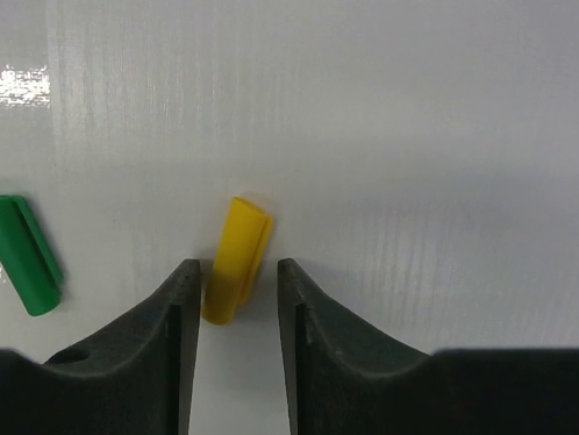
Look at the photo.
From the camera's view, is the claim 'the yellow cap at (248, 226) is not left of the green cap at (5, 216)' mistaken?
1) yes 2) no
2)
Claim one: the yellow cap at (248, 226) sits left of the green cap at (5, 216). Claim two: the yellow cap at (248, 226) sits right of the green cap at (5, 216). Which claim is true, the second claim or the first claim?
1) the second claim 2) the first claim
1)
